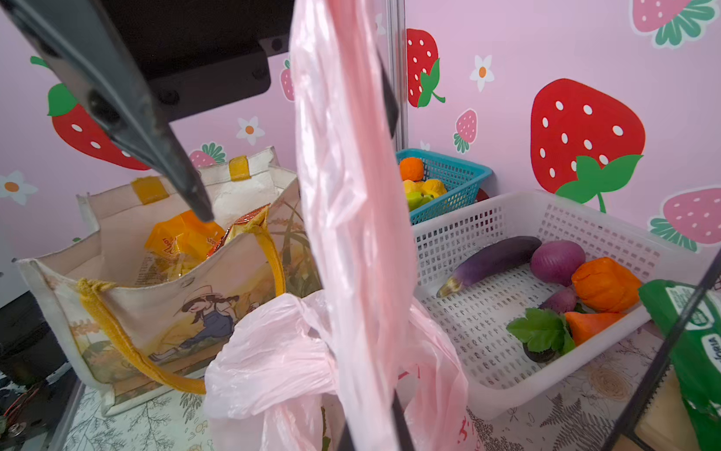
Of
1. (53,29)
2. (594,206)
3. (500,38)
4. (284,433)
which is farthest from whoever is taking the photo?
(500,38)

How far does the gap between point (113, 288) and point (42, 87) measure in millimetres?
544

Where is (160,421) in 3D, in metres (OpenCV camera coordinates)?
(-0.242, 0.223, 0.369)

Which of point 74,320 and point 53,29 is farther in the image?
point 74,320

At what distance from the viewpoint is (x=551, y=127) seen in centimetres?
47.3

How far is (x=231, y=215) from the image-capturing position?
50.0 centimetres

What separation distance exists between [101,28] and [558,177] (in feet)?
1.882

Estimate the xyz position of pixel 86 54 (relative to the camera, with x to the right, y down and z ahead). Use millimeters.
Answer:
(-65, -38, 73)

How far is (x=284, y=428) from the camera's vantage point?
0.160m

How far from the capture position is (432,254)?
0.474 meters

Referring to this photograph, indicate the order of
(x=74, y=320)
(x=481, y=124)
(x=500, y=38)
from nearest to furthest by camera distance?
(x=74, y=320) < (x=500, y=38) < (x=481, y=124)

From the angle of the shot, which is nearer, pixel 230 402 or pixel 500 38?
pixel 230 402

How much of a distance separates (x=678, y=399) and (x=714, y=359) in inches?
1.09

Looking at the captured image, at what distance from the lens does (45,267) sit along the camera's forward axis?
27.7 cm

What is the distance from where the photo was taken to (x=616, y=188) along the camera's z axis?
1.333 ft

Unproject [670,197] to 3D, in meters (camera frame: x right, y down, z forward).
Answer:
(0.398, -0.034, 0.354)

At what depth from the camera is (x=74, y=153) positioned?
0.609 m

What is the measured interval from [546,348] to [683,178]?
0.261m

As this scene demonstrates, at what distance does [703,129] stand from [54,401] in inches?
33.83

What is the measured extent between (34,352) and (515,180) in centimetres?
80.4

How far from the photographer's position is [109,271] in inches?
14.32

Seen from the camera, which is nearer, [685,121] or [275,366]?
[275,366]

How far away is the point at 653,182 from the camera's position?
1.198 ft
